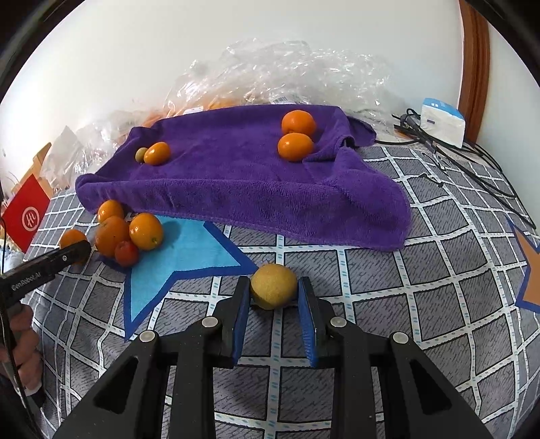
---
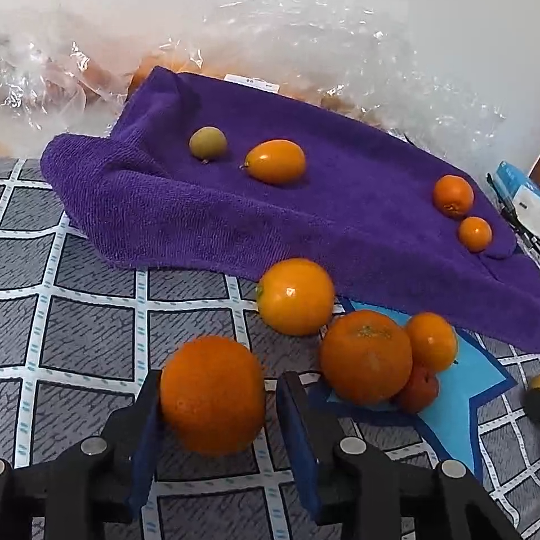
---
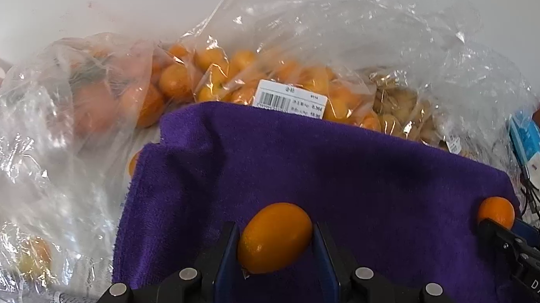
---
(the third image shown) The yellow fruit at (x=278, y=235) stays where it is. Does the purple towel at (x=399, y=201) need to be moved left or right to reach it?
left
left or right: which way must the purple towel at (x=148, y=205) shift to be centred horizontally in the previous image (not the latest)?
right
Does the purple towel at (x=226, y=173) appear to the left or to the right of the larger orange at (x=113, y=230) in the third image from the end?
right
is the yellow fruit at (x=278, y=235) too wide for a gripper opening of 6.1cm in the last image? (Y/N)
N
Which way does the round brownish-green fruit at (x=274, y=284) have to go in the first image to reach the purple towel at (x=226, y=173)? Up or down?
up
